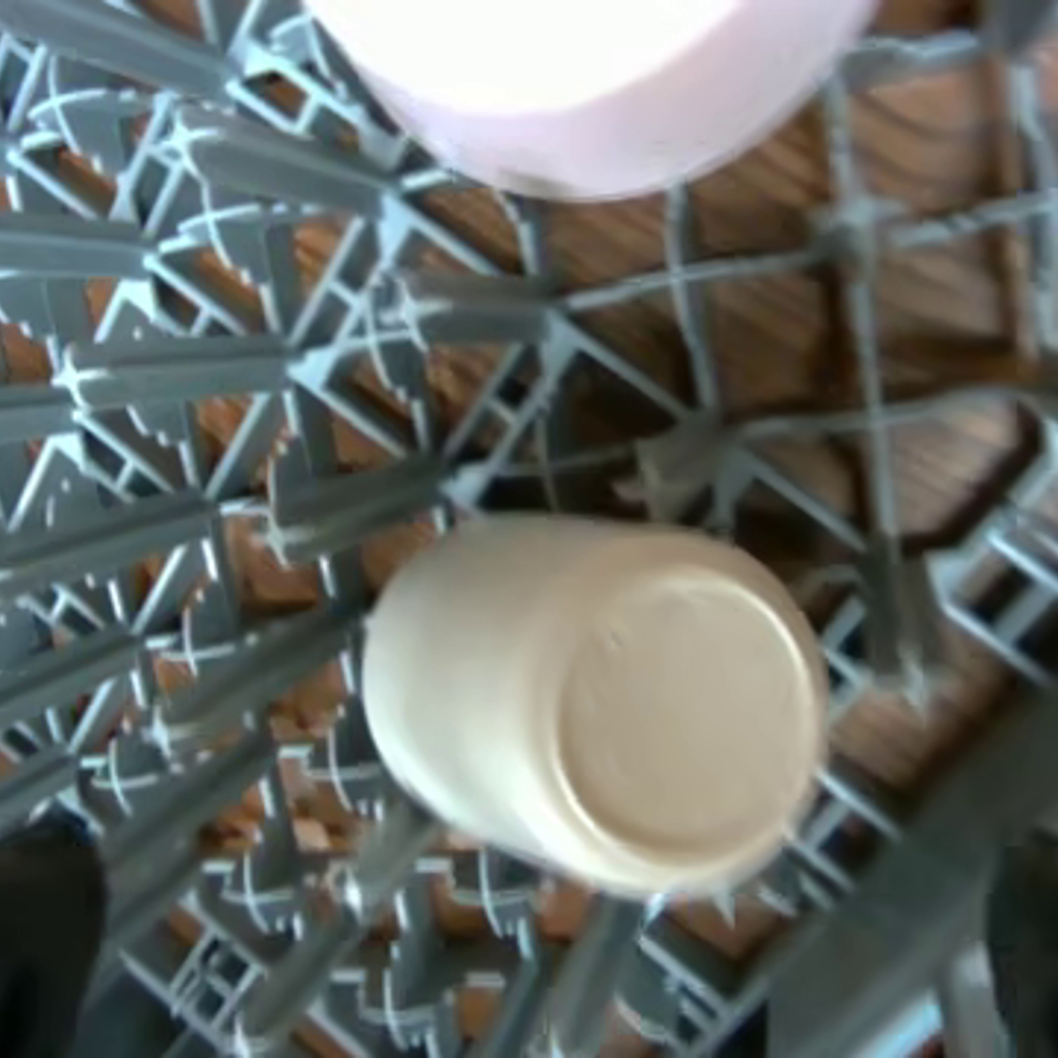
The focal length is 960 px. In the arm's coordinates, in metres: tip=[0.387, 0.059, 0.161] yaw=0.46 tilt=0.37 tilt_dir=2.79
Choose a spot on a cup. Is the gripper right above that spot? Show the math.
Cup: pixel (592, 700)
Spot straight below the gripper: (633, 690)
Gap right in the image ≈ -0.006 m
Gap up in the image ≈ -0.001 m
Image right, in the arm's axes = (cos(yaw), sin(yaw)) = (cos(0.46), sin(0.46)) = (0.896, 0.444)
Image up, in the arm's axes = (-sin(yaw), cos(yaw)) = (-0.444, 0.896)
Move = gap right · image right + gap up · image up = -0.006 · (0.896, 0.444) + (-0.001) · (-0.444, 0.896) = (-0.005, -0.004) m
Target = tip + move = (0.387, 0.059) + (-0.005, -0.004) = (0.382, 0.055) m
Length of the move = √((-0.005)² + (-0.004)²) = 0.006 m
Lined up (within 0.02 m)? 0.006 < 0.02, so yes
